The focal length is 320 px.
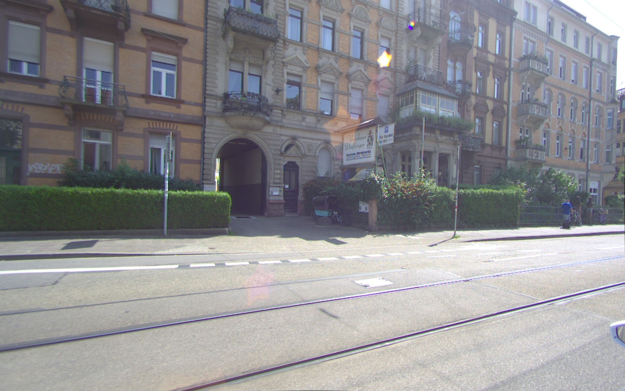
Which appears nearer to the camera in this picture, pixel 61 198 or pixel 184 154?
pixel 61 198

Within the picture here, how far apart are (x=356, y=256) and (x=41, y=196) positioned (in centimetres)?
855

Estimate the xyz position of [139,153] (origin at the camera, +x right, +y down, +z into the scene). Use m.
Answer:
(-7.95, -1.91, 14.53)

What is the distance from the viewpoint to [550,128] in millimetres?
31815

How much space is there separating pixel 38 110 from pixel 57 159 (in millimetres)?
1934

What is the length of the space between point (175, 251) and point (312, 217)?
8.94m

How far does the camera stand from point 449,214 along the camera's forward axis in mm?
16128

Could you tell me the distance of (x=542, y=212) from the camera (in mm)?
20606

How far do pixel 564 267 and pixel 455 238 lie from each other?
4.71 meters

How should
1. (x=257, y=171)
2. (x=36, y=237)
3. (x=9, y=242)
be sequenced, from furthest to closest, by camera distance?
(x=257, y=171), (x=36, y=237), (x=9, y=242)

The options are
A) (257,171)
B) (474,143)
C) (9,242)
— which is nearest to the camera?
(9,242)

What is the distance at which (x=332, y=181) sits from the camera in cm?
1879

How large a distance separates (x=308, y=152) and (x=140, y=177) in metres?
8.99

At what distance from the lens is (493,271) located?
22.4 feet

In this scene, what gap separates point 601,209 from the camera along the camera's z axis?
2337cm

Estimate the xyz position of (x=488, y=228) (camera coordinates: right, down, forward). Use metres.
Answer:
(8.66, 1.46, 15.95)

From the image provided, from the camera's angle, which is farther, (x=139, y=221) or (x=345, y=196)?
(x=345, y=196)

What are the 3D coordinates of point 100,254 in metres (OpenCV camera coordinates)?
(-4.83, 1.23, 7.22)

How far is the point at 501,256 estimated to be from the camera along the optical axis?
8.69 meters

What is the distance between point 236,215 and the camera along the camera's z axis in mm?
16953

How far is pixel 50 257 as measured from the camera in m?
6.89

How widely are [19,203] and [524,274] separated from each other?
40.5 ft

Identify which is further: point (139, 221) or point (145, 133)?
point (145, 133)
